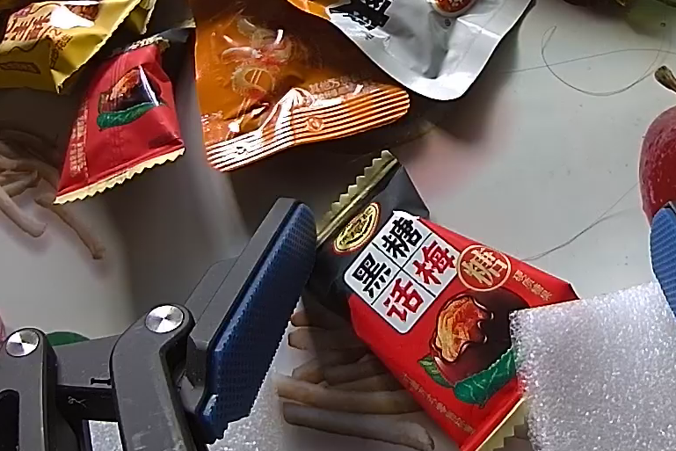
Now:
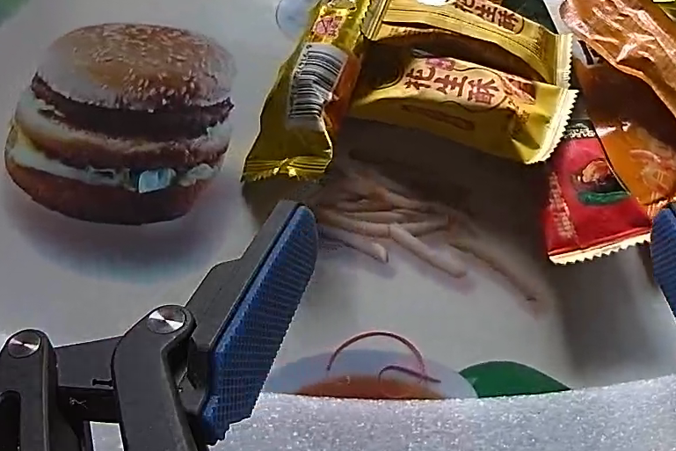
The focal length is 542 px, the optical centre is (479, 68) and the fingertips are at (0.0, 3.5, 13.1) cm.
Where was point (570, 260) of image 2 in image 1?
[74, 197]
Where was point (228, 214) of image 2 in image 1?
out of view
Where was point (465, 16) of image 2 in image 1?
out of view
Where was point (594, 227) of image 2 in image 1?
[107, 154]
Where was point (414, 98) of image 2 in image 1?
out of view
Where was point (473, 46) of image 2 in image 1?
out of view
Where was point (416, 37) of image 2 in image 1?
out of view
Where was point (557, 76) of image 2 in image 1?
out of view
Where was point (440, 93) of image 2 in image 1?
[11, 42]
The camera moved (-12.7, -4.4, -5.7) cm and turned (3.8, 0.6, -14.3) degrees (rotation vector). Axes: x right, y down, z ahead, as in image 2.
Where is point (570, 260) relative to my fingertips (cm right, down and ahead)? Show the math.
Same point in image 1: (74, 197)
Lens distortion: too large to triangulate
Estimated depth ≈ 15.1 cm
Right of the camera ≈ 2.7 cm
Down from the camera ≈ 5.6 cm
From the fingertips = (right, down, depth) - fingertips = (2.7, 5.6, 15.1) - (0.0, 3.5, 13.1) = (2.7, 2.1, 2.0) cm
Would the fingertips close on that exact spot? no
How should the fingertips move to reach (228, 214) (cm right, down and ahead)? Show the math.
Same point in image 1: out of view, so can't triangulate
Estimated depth ≈ 15.5 cm
Right of the camera ≈ -8.0 cm
Down from the camera ≈ 4.7 cm
From the fingertips = (right, down, depth) - fingertips = (-8.0, 4.7, 15.5) - (0.0, 3.5, 13.1) = (-8.0, 1.2, 2.4) cm
Would the fingertips close on that exact spot? no
